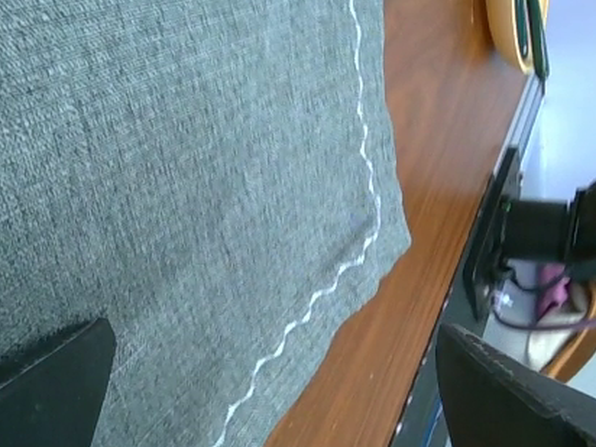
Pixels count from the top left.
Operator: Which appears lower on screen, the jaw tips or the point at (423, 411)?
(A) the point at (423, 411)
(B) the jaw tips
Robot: (A) the point at (423, 411)
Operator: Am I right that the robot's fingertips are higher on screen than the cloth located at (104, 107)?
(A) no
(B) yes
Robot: (A) no
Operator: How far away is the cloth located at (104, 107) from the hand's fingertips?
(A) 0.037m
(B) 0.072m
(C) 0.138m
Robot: (B) 0.072m
